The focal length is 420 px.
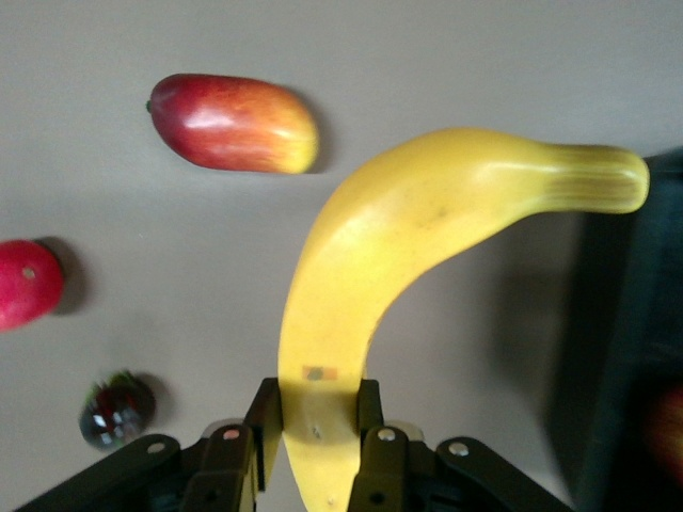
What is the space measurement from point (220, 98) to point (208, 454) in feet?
0.738

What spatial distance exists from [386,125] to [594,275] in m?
0.174

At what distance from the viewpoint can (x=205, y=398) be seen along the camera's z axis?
15.24 inches

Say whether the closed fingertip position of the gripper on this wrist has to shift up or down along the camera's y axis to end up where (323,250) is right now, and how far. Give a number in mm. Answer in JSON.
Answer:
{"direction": "up", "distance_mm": 65}

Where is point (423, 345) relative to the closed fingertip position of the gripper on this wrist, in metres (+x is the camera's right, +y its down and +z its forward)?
(0.075, 0.007, 0.177)

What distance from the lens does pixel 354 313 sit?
13.1 centimetres

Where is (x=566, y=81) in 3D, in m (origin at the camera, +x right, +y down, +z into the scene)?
(0.151, -0.122, 0.280)

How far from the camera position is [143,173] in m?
0.343

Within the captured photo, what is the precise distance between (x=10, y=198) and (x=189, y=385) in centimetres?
23.3

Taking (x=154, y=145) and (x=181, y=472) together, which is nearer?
(x=181, y=472)

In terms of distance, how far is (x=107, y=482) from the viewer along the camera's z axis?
9.5cm

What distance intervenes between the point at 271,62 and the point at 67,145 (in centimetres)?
19.2

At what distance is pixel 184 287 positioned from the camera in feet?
1.189

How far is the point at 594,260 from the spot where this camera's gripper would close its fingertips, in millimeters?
208

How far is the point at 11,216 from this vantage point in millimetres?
372

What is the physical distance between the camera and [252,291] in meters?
0.353

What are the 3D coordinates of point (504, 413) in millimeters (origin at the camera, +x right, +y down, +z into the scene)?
(133, 128, 344)

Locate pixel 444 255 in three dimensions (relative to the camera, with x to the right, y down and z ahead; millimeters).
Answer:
(30, -2, 124)

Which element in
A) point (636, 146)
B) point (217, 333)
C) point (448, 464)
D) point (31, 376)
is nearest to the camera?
point (448, 464)

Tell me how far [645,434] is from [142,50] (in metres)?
0.485

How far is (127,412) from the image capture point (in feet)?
1.170

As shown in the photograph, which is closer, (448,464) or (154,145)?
(448,464)

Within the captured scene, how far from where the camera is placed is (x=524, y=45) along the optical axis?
0.278 meters

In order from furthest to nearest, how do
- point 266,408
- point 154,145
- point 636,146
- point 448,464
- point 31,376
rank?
point 31,376
point 154,145
point 636,146
point 266,408
point 448,464

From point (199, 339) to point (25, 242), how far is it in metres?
0.166

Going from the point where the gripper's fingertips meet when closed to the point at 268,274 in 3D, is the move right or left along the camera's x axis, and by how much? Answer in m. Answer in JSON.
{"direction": "left", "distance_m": 0.054}
